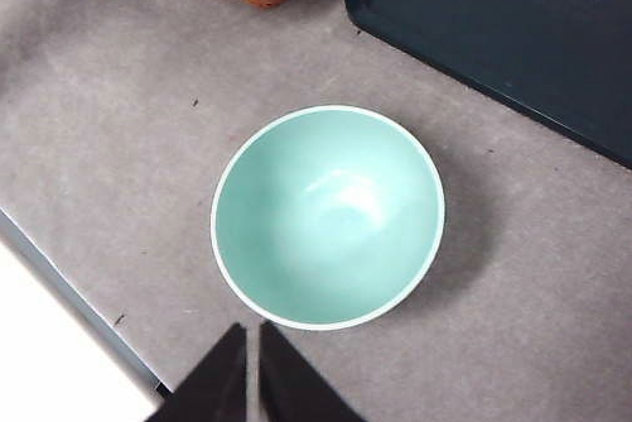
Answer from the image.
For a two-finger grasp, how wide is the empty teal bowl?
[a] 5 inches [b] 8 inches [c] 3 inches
[a]
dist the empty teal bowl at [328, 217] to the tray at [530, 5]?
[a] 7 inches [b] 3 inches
[a]
